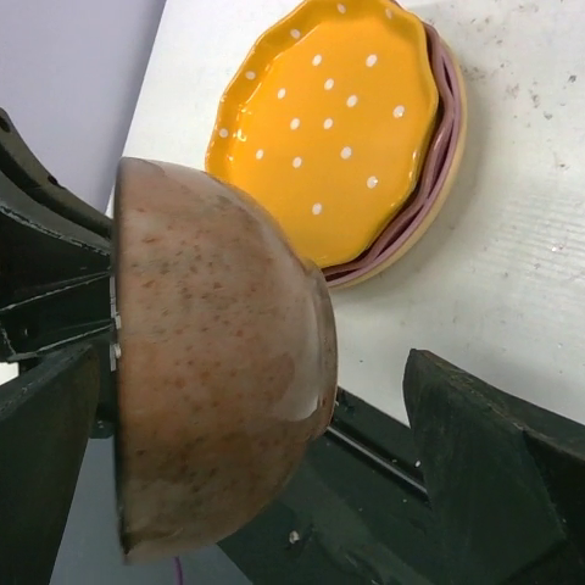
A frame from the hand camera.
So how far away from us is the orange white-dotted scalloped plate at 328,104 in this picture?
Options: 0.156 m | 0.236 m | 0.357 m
0.357 m
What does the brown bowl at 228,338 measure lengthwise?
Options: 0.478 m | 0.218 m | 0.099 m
0.099 m
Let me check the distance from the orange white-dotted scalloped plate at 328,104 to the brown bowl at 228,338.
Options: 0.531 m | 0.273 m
0.273 m
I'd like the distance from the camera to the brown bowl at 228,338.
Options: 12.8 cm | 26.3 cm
12.8 cm
